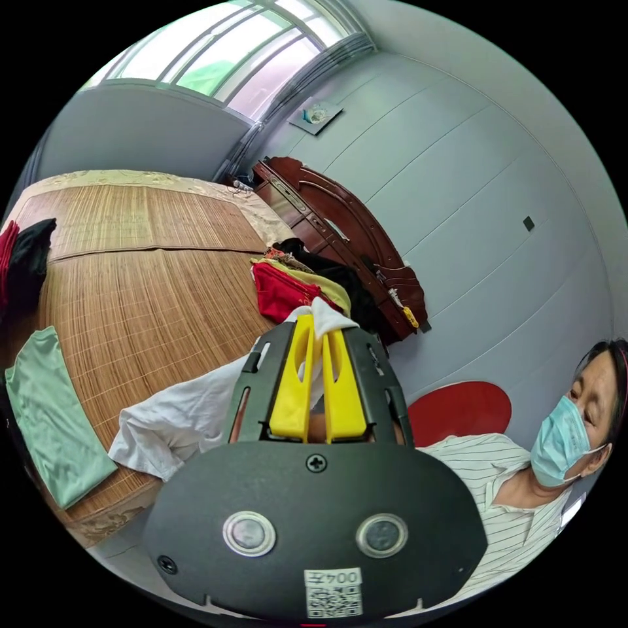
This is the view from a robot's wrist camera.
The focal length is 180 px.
Find which of the spot at pixel (274,180) and the spot at pixel (462,346) lies farther from the camera. the spot at pixel (274,180)
what's the gap in depth from the spot at pixel (308,288) to the spot at pixel (322,238)
Round it. 2 ft
What's the depth of the spot at pixel (246,305) in this frame? Round it. 3 ft
Determine whether the spot at pixel (390,303) is located at a distance greater than 10 ft from the camera. (Y/N) N
distance from the spot at pixel (390,303) to the spot at pixel (246,305)? Round it. 4 ft
Length of the straight line joining the spot at pixel (274,180) and the spot at pixel (462,346)? Round it. 9 ft
Looking at this photo, what's the depth of the spot at pixel (321,276)? Round it. 4 ft
